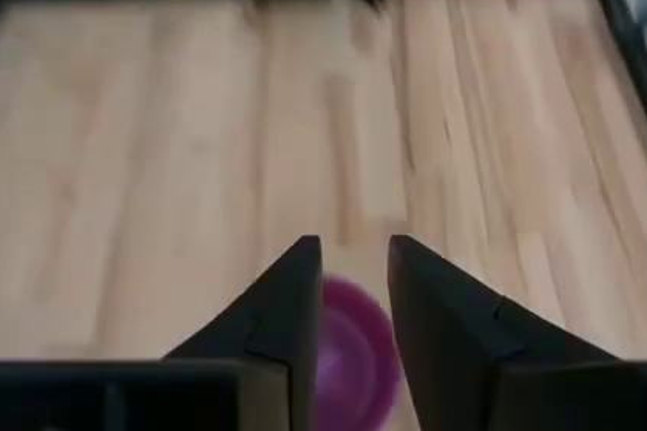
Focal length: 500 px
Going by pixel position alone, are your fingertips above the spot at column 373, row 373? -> Yes.
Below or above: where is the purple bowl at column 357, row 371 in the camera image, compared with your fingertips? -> Below.
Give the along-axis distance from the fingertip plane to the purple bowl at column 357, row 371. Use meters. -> 0.196 m.
